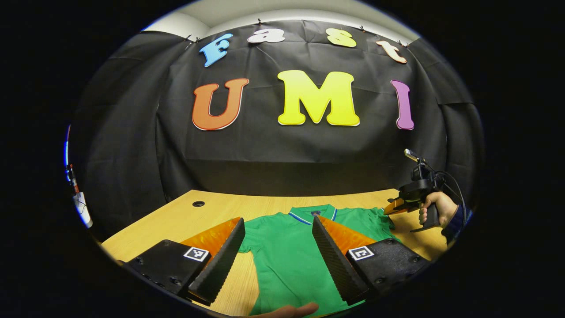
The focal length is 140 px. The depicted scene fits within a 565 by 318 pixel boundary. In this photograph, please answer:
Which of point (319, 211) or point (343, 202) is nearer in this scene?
point (319, 211)

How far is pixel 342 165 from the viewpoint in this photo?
53.3 centimetres

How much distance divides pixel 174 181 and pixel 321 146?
75.8 cm

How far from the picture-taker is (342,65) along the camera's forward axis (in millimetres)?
465

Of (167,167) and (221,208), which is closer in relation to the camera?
(221,208)

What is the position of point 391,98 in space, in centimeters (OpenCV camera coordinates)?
(52.0, -34.0, 44.1)

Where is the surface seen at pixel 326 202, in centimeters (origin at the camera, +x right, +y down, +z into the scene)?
(17.8, 17.9, 51.4)

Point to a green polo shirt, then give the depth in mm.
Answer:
(287, 251), 247 mm

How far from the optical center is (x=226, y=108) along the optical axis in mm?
547

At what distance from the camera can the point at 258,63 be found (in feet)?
1.710

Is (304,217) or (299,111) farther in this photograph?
(299,111)

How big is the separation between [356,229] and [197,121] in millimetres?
771

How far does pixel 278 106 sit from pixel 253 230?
508 millimetres

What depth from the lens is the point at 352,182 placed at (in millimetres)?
550

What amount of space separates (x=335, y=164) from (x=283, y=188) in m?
0.240

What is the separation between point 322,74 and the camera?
19.14 inches

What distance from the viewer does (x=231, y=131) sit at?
0.546 meters

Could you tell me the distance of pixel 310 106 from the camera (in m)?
0.510

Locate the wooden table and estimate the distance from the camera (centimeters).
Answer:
(176,221), 31.8 centimeters
